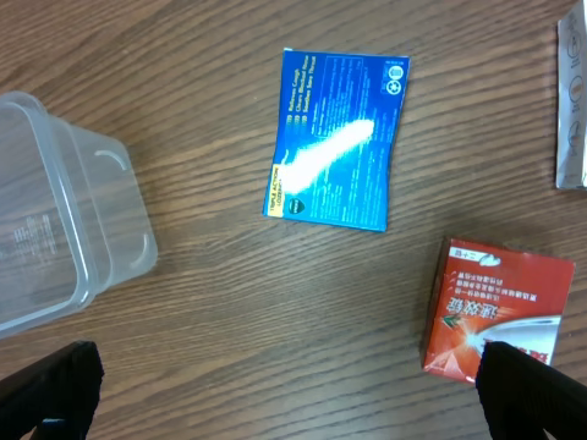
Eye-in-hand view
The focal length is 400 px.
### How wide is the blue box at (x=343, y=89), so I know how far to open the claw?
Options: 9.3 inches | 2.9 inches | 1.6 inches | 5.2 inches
2.9 inches

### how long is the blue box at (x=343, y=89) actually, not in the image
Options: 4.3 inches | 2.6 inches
4.3 inches

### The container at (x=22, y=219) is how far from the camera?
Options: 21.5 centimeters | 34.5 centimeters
34.5 centimeters

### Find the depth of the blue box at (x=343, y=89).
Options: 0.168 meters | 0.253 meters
0.253 meters

